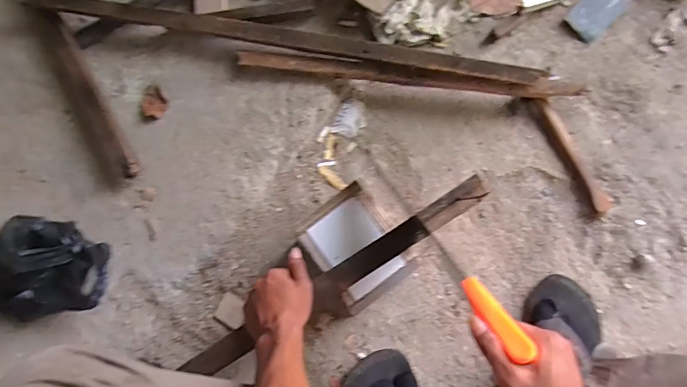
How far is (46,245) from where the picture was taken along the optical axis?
2.076 ft

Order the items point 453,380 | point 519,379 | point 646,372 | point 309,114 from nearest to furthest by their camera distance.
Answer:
1. point 519,379
2. point 646,372
3. point 453,380
4. point 309,114

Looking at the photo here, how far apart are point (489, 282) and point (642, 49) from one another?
51.3 centimetres

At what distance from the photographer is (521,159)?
0.76 meters

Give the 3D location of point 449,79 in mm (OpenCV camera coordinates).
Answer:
(175, -189, 741)

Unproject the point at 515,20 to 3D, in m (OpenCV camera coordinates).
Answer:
(0.312, -0.313, 0.811)

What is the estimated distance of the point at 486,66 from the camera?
2.394 feet

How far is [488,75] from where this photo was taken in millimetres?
730

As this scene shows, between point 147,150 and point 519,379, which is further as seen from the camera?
point 147,150

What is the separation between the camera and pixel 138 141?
74.7 cm

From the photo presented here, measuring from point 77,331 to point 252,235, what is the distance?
30.0cm

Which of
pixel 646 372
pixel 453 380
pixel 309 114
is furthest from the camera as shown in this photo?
pixel 309 114

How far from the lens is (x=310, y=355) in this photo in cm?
69.5

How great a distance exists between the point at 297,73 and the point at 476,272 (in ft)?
1.48

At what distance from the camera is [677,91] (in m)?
0.77

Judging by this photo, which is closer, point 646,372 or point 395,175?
point 646,372

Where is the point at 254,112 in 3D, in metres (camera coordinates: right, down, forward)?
(-0.152, -0.137, 0.762)

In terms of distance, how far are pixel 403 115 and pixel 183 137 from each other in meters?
0.38

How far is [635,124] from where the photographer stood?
0.78 metres

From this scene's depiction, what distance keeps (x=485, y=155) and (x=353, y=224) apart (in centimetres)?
28.1

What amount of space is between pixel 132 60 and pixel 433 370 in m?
0.74

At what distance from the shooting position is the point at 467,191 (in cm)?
59.8

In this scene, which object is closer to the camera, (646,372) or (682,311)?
(646,372)
